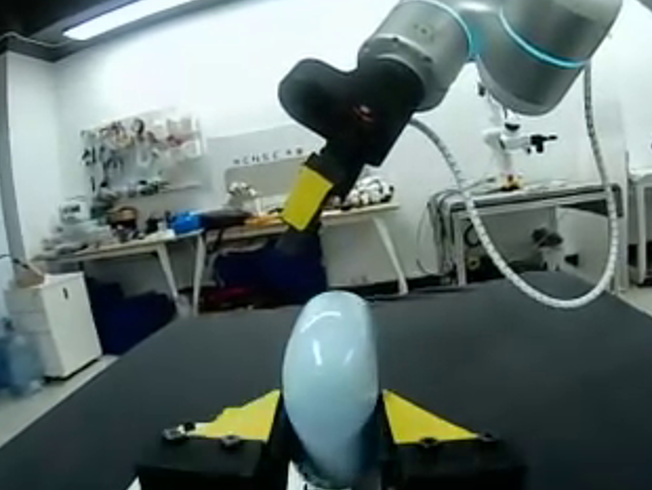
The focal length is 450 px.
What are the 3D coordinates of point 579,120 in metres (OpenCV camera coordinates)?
(1.803, -0.873, 2.706)

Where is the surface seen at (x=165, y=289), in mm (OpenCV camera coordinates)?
(-1227, 342, 3229)

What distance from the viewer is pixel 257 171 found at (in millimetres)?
3156

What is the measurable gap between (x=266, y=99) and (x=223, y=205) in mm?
840

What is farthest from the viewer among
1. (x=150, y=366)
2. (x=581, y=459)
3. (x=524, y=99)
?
(x=150, y=366)

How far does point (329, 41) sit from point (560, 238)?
2187 millimetres

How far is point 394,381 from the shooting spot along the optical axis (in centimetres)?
41.9

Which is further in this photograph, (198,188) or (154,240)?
(198,188)

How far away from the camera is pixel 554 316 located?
19.47 inches

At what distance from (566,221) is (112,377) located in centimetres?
314.7

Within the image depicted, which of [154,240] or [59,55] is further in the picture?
[59,55]

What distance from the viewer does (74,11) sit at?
2.74 meters

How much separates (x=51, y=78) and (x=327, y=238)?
9.656 feet

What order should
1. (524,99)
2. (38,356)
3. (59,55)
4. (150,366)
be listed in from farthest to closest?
(59,55)
(38,356)
(150,366)
(524,99)

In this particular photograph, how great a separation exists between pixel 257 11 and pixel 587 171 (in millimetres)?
2736

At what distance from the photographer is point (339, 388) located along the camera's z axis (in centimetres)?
9.6

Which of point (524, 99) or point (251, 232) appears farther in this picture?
point (251, 232)

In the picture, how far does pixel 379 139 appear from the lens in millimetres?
337

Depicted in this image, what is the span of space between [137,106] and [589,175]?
11.496 feet

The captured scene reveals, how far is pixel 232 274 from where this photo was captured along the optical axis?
287.8cm

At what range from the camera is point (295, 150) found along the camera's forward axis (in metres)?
3.13

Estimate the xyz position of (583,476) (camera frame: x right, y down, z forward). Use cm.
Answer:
(16.3, 15.0, 22.1)

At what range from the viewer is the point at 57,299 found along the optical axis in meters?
2.37
